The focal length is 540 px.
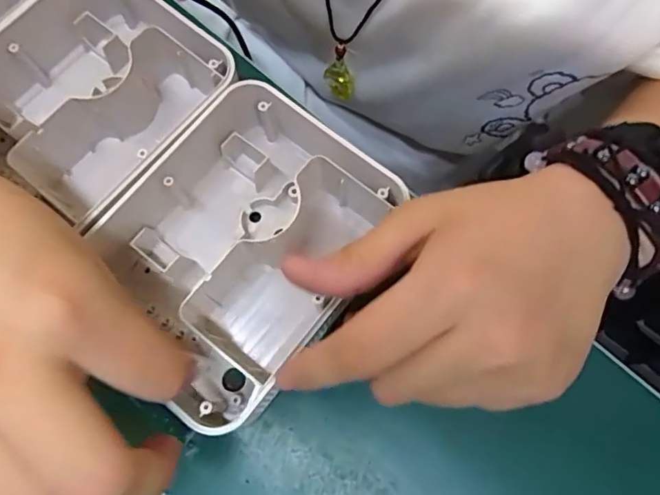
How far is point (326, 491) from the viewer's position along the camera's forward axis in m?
0.23

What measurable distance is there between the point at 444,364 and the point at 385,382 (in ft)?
0.07

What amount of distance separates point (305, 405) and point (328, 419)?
0.041 feet

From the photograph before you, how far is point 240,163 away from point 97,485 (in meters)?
0.17

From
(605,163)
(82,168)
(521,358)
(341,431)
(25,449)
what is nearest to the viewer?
(25,449)

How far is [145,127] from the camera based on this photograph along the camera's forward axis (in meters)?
0.28

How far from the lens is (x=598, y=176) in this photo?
197mm

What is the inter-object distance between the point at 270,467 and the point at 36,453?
116 millimetres

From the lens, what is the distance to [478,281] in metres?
0.16

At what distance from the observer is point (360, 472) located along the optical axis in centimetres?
23.7

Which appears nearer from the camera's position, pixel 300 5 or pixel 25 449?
pixel 25 449

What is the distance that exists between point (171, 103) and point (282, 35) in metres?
0.09

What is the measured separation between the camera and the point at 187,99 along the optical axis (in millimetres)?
282

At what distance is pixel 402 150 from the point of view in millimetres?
376

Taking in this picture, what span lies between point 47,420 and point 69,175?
16.1 centimetres

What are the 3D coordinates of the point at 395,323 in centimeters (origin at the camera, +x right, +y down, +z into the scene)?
(2.0, 2.3, 16.4)

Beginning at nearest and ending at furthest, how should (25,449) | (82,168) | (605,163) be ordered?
(25,449), (605,163), (82,168)

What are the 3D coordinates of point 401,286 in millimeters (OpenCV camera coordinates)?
(23, 12, 171)

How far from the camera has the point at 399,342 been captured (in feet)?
0.54

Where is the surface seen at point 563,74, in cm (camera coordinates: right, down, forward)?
(11.3, -8.4, 25.9)

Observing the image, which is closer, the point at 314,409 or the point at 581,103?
the point at 314,409

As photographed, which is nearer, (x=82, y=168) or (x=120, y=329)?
(x=120, y=329)

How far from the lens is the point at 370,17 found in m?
0.25
